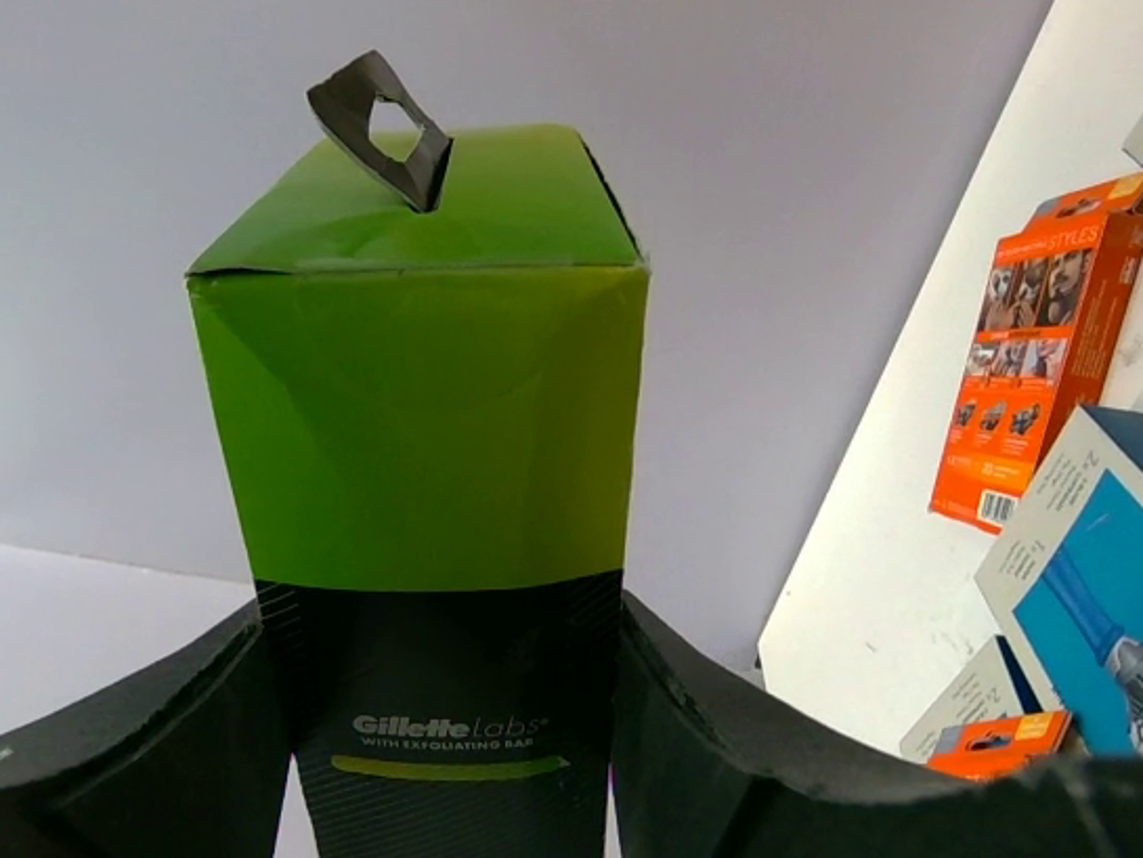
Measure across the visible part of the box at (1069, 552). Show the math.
Physical size ≈ 13.7 cm
Edges: (1069, 420), (1069, 710)
Size in the image = 710 - 420 = 290 px
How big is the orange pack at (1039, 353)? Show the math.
Physical size ≈ 19.7 cm
Edges: (988, 530), (1087, 190)
Size in the image = √((1087 - 988)² + (530 - 190)²) = 354 px
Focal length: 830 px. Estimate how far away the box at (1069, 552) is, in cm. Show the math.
Distance = focal length × physical size / size in the image = 830 × 13.7 / 290 = 39.2 cm
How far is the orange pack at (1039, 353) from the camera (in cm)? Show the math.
Distance = focal length × physical size / size in the image = 830 × 19.7 / 354 = 46.2 cm
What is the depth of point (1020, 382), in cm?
45.4
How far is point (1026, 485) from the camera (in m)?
0.435
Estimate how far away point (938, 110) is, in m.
0.582
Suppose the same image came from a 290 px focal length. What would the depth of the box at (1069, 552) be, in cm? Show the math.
Distance = focal length × physical size / size in the image = 290 × 13.7 / 290 = 13.7 cm
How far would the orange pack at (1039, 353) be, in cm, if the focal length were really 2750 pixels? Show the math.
Distance = focal length × physical size / size in the image = 2750 × 19.7 / 354 = 153.0 cm
